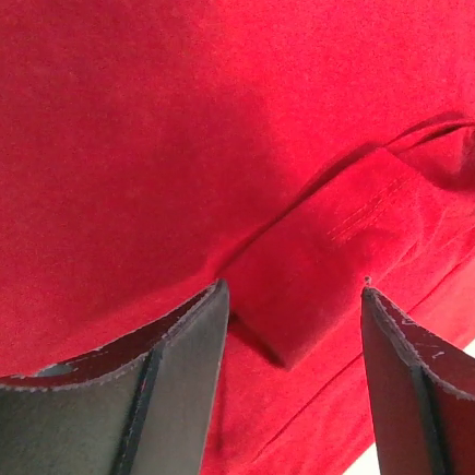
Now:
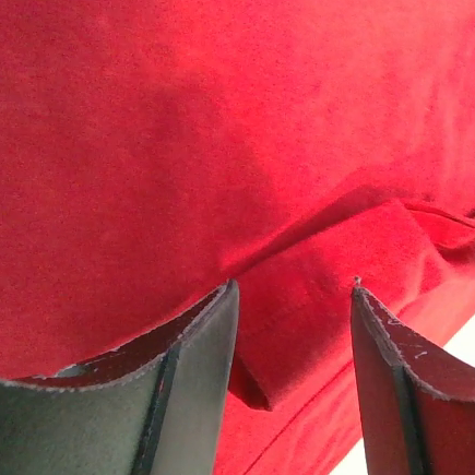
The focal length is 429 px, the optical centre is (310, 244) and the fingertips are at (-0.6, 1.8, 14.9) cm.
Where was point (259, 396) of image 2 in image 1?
[277, 359]
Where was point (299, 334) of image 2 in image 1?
[305, 297]
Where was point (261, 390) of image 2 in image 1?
[277, 354]
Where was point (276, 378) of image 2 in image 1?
[289, 342]
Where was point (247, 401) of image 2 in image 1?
[269, 361]
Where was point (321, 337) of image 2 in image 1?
[328, 296]
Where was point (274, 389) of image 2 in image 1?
[289, 352]
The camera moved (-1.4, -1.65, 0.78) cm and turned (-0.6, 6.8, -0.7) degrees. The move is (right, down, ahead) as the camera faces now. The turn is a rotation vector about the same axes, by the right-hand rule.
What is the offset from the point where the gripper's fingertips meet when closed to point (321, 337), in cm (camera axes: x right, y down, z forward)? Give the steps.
In image 1: (328, 296)
Lens distortion: small
Without the rotation = (328, 296) rotated by (0.6, -6.8, 0.7) degrees = (276, 291)
Disparity in y = 291 − 337 = -46 px
Pixels from centre = 291 − 244 = 47 px
Depth = (focal length × move down − pixels from centre × move ahead) ÷ disparity = (429 × (-1.65) − 47 × 0.78) ÷ (-46) = (-707.85 − 36.66) ÷ (-46) = -744.51 ÷ (-46) = 16.2 cm
Right of the camera = (x − centre x) × depth ÷ focal length = (321 − 310) × 16.2 ÷ 429 = 0.4 cm
Down from the camera = (y − centre y) × depth ÷ focal length = (337 − 244) × 16.2 ÷ 429 = 3.5 cm
From the fingertips = (right, down, depth) − fingertips = (0.4, 3.5, 16.2) − (-0.6, 1.8, 14.9) = (1.0, 1.7, 1.3) cm
If I closed now, would that point be between the fingertips? no
